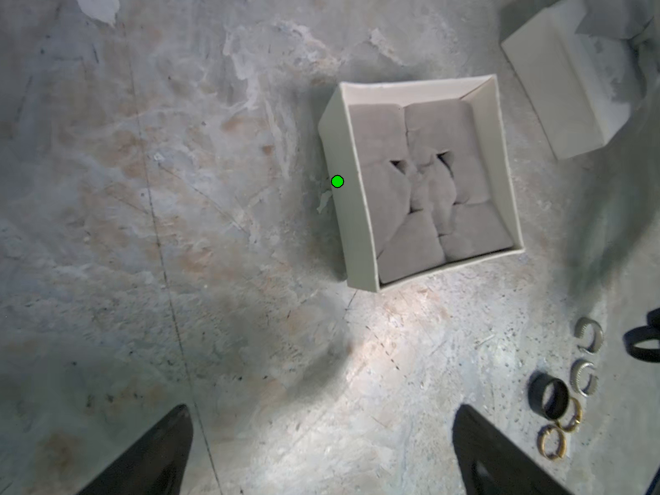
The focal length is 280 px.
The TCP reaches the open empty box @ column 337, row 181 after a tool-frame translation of 1 cm right, 6 cm up and 6 cm forward.
